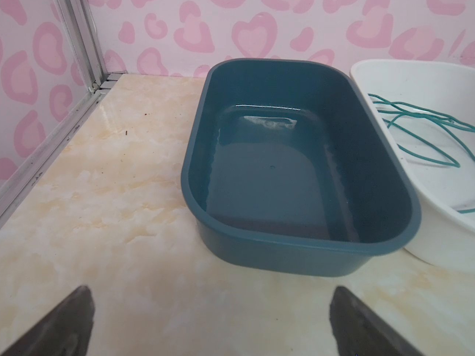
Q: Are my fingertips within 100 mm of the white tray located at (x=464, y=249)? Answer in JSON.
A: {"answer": false}
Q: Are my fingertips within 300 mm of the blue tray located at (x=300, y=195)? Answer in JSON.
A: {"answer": true}
